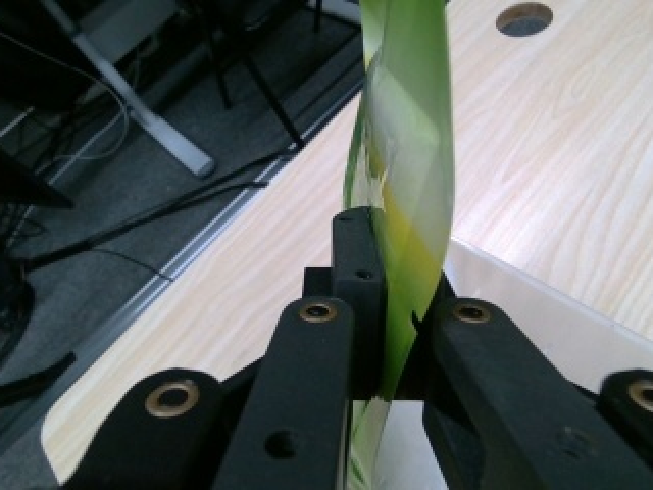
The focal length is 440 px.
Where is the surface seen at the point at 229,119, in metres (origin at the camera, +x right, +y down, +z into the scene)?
(-0.324, -0.421, 1.486)

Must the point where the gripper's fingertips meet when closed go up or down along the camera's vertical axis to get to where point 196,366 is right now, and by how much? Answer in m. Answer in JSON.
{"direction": "down", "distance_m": 0.085}

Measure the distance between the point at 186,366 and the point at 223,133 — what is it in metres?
1.231

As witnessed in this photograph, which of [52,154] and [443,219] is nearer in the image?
[443,219]

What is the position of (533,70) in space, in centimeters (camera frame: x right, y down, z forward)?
(18.0, -15.1, 37.6)

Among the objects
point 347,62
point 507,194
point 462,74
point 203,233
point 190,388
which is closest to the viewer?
point 190,388

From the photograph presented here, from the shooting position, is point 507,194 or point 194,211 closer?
point 507,194

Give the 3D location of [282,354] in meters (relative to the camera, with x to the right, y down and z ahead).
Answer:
(-0.006, 0.016, 0.066)

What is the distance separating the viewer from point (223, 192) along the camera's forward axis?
1.327 m

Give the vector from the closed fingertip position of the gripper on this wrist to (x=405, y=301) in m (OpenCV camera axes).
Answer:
(0.002, 0.004, -0.029)

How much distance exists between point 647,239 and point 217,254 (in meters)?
0.319

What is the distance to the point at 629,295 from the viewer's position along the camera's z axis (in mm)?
267

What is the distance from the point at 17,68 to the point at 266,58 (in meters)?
0.842

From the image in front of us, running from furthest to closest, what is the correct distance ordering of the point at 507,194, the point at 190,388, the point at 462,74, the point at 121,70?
the point at 121,70 > the point at 462,74 > the point at 507,194 > the point at 190,388

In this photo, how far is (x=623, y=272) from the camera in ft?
0.899

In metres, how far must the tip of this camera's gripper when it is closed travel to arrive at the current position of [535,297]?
0.121

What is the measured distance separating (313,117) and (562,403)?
1359 mm

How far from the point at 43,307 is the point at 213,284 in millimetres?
1217

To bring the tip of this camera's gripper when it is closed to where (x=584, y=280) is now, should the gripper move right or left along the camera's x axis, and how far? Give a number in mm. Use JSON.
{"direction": "right", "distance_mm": 153}

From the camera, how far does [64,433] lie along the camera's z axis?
1.121 feet

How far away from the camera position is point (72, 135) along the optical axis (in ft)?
5.660

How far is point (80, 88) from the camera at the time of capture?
167.5cm

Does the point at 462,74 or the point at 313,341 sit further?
the point at 462,74

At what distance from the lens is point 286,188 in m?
0.395

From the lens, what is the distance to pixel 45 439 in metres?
0.344

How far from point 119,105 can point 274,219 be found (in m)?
1.632

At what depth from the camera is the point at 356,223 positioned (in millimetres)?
113
